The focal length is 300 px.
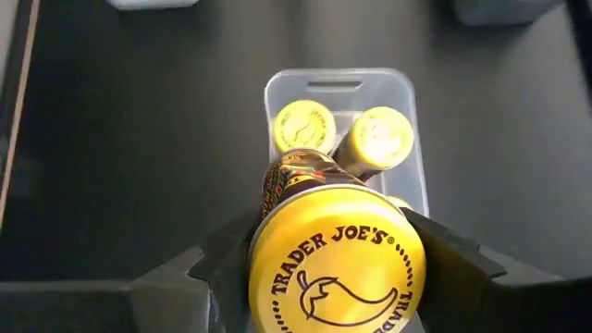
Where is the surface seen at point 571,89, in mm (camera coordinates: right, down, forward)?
(351, -103, 384)

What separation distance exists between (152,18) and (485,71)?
434mm

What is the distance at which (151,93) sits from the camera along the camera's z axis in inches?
14.16

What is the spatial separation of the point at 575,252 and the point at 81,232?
55.6cm

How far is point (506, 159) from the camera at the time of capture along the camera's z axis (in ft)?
1.182

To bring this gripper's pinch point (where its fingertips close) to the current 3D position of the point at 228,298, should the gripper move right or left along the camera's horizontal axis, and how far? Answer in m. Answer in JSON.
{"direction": "left", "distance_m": 0.028}

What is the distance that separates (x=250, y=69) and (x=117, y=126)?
0.559 ft

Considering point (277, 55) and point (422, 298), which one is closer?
point (422, 298)

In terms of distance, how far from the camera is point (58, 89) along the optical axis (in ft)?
1.164

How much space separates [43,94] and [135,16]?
5.71 inches

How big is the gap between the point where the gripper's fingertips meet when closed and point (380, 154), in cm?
13.9

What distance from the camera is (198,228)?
0.331 meters

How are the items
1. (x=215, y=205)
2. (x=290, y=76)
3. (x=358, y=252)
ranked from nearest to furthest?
(x=358, y=252) → (x=290, y=76) → (x=215, y=205)

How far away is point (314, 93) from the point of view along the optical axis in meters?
0.315

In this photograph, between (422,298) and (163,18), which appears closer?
(422,298)

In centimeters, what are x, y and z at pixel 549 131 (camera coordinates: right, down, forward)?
(31.2, -4.6, 37.0)

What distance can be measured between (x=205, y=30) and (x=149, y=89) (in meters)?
0.103

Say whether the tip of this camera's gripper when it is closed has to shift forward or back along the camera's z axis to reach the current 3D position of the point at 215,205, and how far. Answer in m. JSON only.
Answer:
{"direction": "forward", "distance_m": 0.227}

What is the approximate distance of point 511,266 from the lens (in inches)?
2.50

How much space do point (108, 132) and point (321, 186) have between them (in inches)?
13.91

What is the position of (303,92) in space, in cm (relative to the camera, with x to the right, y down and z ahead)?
(0.4, -7.9, 31.0)

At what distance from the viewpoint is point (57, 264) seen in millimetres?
318

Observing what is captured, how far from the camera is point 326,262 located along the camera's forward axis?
0.077 metres

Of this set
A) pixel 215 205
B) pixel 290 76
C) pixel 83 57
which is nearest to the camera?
pixel 290 76

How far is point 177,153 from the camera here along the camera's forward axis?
0.347 metres

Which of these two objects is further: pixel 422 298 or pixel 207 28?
pixel 207 28

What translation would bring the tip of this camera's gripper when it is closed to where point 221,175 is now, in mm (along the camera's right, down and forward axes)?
(-101, -11, 235)
